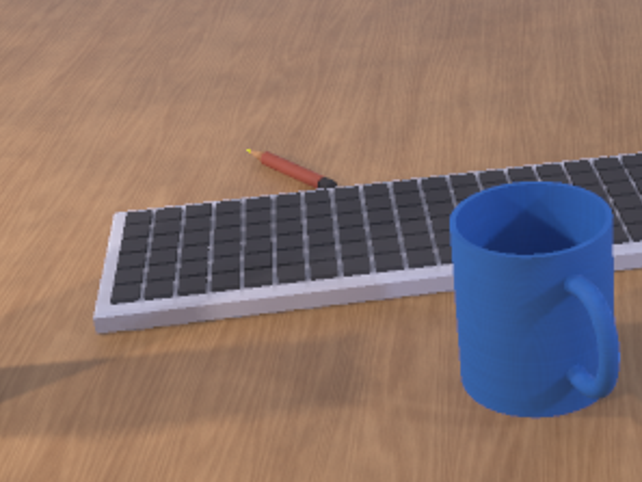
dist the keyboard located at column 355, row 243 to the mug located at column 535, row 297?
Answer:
~19.8 cm.
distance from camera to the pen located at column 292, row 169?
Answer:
~95.9 cm.
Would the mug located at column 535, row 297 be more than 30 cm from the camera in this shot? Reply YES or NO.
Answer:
YES.
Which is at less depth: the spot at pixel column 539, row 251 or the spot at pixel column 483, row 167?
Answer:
The spot at pixel column 539, row 251.
